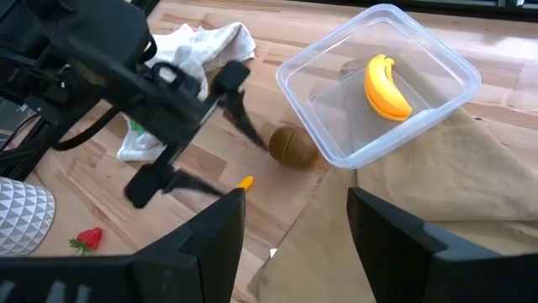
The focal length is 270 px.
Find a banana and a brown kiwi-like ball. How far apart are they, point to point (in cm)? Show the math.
Banana: at (387, 101), depth ≈ 32.5 cm
Brown kiwi-like ball: at (292, 146), depth ≈ 34.7 cm
Gap across the image ≈ 12.5 cm
Depth gap = 34.7 - 32.5 = 2.2 cm
Total distance = √(gap across the image² + depth gap²) = √(12.5² + 2.2²) = 12.7 cm
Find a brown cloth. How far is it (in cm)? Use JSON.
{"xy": [450, 177], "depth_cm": 30.1}
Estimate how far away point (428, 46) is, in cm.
30.2
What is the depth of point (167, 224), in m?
0.410
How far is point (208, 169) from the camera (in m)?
0.423
